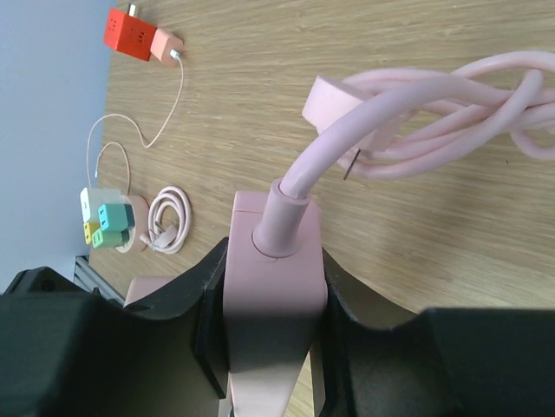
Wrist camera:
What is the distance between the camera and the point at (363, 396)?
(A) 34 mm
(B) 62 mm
B
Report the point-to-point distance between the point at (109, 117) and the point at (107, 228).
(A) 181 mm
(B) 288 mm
B
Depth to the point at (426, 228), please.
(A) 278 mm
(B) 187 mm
A
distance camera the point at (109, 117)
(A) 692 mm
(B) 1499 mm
A
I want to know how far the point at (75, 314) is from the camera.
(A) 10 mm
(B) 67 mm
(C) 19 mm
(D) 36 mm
D
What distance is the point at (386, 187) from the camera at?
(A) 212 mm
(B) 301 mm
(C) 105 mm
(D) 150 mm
B
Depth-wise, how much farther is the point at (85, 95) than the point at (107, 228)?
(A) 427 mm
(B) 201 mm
B
